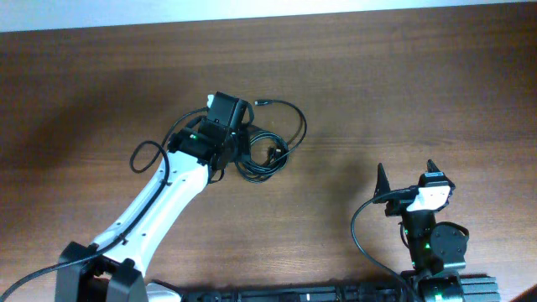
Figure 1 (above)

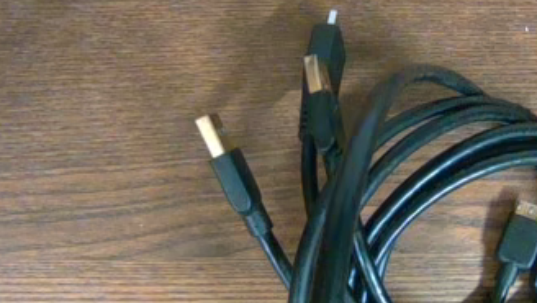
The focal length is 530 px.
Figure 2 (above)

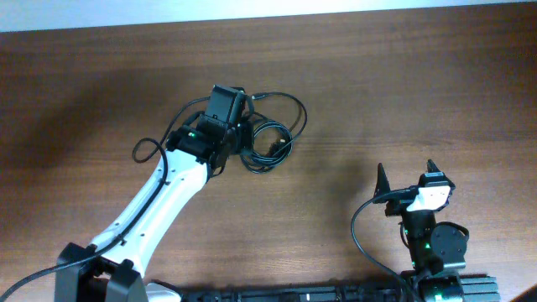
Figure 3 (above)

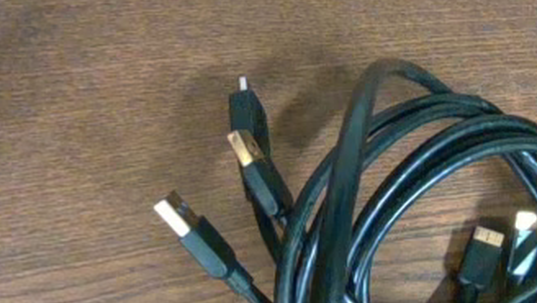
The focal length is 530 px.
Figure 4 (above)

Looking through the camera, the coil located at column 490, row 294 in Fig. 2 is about 0.202 metres away.
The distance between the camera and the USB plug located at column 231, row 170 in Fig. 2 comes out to 0.187 metres.
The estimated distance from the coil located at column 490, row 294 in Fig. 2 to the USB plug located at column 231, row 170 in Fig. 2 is 0.114 metres.
